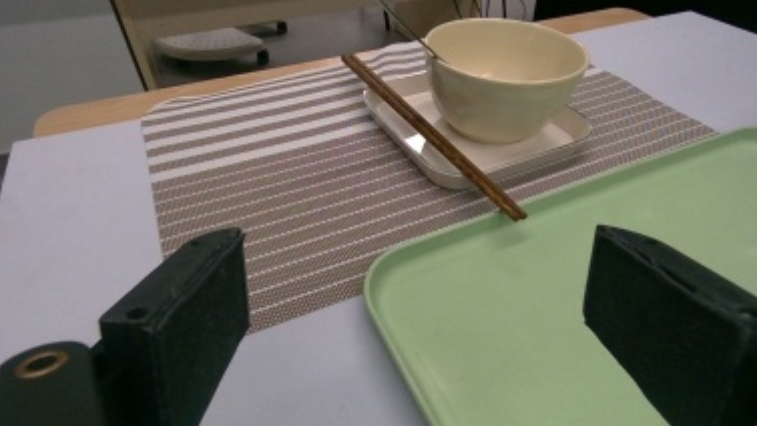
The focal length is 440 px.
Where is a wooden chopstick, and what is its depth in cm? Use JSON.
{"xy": [378, 87], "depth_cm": 36.8}
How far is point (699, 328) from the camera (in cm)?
6.8
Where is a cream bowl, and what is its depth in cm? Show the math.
Pixel: (476, 77)
Endpoints: (430, 80), (579, 80)
Size in pixels = 579 - 430 = 149 px
Actual size ≈ 10.1 cm
Depth = focal length · actual size / size in pixels = 440 · 10.1 / 149 = 29.8 cm
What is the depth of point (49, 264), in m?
0.258
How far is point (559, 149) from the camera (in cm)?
31.9
